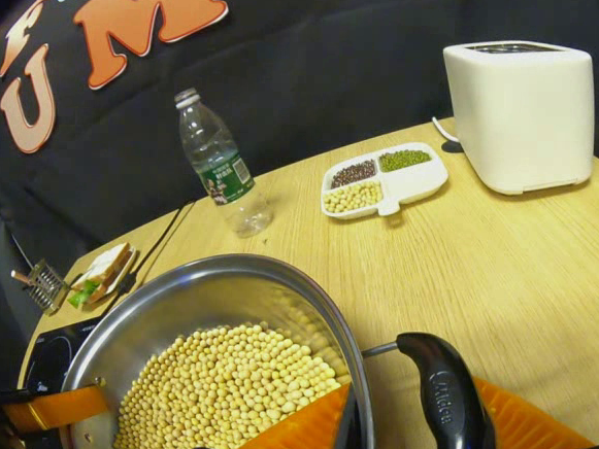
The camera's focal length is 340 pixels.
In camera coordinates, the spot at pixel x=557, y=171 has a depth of 9.5 in.
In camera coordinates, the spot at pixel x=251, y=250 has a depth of 16.3 in.
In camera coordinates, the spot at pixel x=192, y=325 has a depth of 10.0 in.
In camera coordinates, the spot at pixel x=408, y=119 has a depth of 25.0 in.
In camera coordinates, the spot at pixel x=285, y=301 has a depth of 7.7 in.
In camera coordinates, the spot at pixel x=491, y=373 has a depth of 6.2 in.
